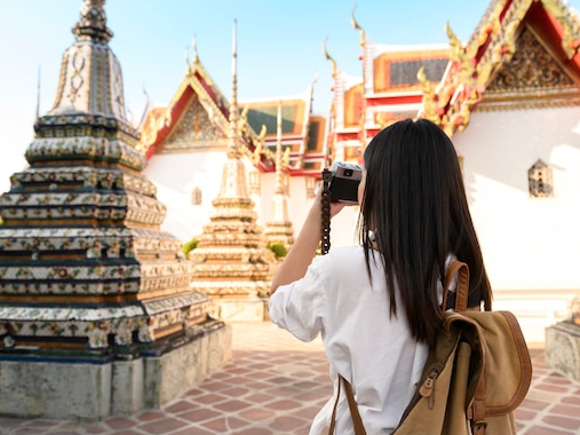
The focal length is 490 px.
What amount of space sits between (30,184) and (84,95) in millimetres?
777

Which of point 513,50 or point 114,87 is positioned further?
point 513,50

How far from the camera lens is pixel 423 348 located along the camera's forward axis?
3.36ft

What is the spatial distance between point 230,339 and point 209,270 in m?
4.03

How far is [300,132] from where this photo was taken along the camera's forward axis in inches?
809

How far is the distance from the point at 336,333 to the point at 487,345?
310 mm

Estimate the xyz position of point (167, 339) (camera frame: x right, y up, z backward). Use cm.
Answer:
(-88, -87, -353)

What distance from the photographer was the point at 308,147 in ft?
67.7

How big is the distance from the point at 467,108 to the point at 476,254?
18.2 ft

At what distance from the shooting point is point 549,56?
6.54 m

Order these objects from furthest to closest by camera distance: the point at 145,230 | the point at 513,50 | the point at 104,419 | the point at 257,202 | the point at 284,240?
the point at 257,202 → the point at 284,240 → the point at 513,50 → the point at 145,230 → the point at 104,419

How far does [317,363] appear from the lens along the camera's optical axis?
4.59 meters

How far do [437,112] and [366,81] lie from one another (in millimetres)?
7601

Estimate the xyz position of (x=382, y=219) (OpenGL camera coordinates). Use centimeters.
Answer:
(21, 0, -108)

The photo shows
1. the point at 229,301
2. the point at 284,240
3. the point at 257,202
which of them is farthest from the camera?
the point at 257,202

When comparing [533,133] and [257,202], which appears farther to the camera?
[257,202]

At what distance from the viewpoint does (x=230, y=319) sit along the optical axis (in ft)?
26.3

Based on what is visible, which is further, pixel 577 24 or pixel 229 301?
pixel 229 301

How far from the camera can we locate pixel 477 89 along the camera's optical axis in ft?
20.0

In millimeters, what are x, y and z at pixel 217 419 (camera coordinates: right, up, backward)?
(-436, -1223, -2974)

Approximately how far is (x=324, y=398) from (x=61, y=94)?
3.02 meters

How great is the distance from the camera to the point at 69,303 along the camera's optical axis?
10.7ft

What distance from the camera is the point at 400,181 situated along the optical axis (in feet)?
3.53
